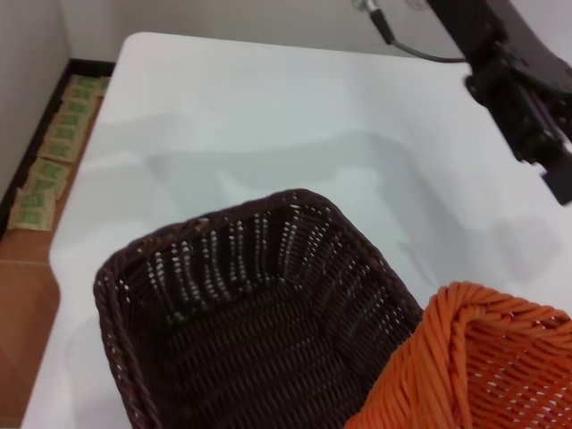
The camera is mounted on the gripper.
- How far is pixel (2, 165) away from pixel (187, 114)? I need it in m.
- Around 1.000 m.
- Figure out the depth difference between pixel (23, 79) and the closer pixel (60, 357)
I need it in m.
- That's about 1.084 m.
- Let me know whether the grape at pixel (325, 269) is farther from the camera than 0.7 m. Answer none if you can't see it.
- none
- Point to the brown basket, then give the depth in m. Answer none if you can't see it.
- (251, 331), 0.464 m
